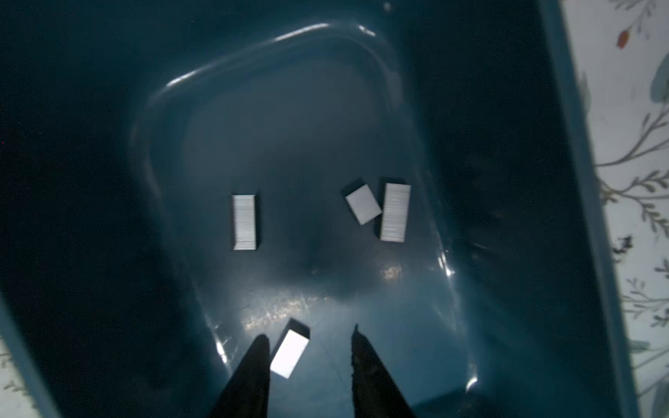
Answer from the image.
Compute the depth of the surface at (348, 63) in camera coordinates.
Options: 40.0 centimeters | 12.3 centimeters | 6.8 centimeters | 22.1 centimeters
Answer:
12.3 centimeters
Compute the depth of the surface at (602, 367) in camera coordinates.
Options: 6.4 centimeters | 4.5 centimeters | 9.0 centimeters
Answer:
9.0 centimeters
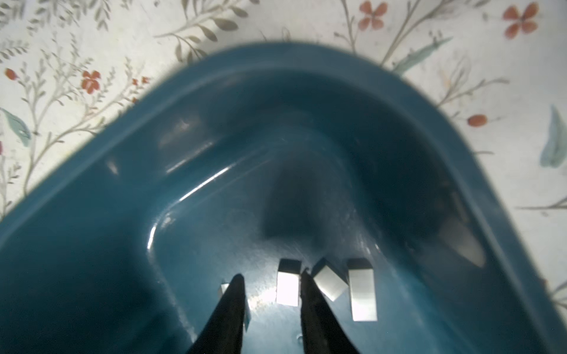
Compute the depth of the surface at (489, 121) in camera coordinates.
Options: 4.3 centimeters | 9.4 centimeters
Answer:
9.4 centimeters
Compute the depth of the surface at (193, 284) in camera coordinates.
Options: 12.5 centimeters | 24.6 centimeters
Answer:
12.5 centimeters
